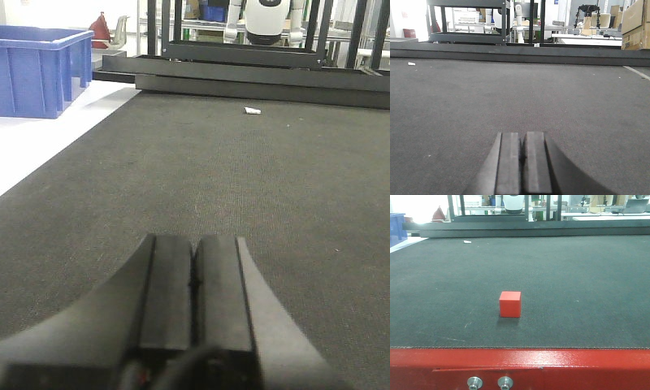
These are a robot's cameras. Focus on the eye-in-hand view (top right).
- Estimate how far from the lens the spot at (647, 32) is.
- 0.923 metres.
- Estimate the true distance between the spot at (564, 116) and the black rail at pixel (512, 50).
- 0.595 metres.
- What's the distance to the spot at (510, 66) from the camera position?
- 0.954 metres.
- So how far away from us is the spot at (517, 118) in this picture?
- 0.471 metres.
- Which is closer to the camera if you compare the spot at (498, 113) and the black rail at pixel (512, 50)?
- The spot at (498, 113).
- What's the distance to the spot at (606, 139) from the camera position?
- 0.396 metres.
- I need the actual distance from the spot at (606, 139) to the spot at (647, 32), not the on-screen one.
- 0.761 metres.
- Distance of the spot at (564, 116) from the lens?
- 0.485 metres.
